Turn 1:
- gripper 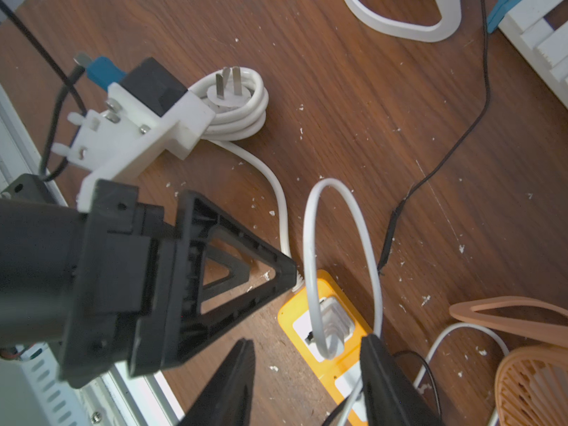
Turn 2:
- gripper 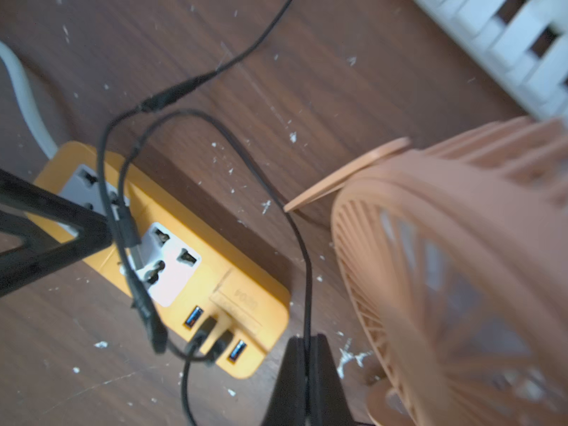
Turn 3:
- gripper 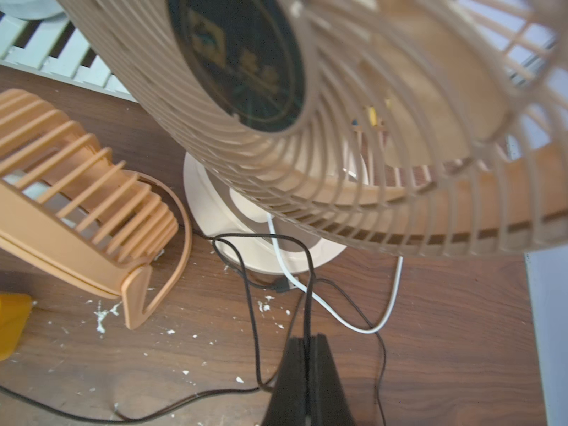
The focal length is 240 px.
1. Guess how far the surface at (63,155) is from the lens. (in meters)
Roughly 0.138 m
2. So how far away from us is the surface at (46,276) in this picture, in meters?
Roughly 0.236 m
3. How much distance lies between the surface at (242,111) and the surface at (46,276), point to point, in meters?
Roughly 0.274 m
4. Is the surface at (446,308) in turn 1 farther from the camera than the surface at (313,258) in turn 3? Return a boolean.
False
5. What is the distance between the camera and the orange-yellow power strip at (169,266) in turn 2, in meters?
Roughly 0.139 m
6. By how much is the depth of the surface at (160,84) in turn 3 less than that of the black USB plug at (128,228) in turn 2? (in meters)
0.033 m
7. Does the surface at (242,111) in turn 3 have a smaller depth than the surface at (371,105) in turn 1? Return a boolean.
True
